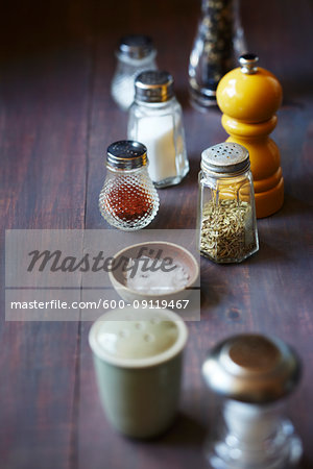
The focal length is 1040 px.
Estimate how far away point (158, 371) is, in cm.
59.6
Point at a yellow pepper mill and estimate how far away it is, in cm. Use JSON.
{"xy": [254, 127], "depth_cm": 78.2}
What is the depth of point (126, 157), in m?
0.769
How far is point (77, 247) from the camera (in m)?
0.769
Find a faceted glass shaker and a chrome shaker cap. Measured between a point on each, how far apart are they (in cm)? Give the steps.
Faceted glass shaker: at (226, 204), depth: about 75.5 cm
Chrome shaker cap: at (251, 368), depth: about 58.0 cm
Difference across the image: about 9.7 cm
Depth difference = 75.5 - 58.0 = 17.5 cm
Straight-line distance = sqrt(difference across the image^2 + depth difference^2) = sqrt(9.7^2 + 17.5^2) = 20.0 cm
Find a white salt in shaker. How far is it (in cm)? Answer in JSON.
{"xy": [159, 127], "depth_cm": 83.6}
